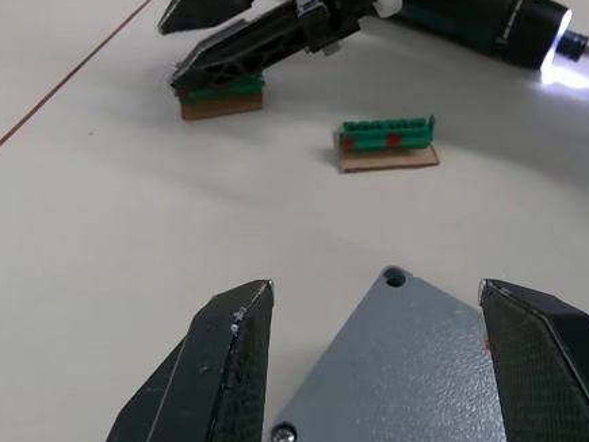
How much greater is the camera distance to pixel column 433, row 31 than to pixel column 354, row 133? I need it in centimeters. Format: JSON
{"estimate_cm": 7.1}
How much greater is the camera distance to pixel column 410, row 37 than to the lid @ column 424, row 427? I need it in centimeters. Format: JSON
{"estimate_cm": 20.2}
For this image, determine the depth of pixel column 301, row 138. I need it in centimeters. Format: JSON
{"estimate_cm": 29.0}
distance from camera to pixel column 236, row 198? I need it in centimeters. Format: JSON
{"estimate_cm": 26.5}
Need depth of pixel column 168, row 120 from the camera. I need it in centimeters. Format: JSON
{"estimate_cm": 29.8}
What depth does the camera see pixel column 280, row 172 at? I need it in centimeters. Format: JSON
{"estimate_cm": 27.6}
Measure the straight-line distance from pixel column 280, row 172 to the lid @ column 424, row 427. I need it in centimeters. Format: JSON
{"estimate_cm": 16.2}
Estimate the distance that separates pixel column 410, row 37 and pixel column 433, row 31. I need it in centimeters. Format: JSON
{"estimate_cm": 1.8}
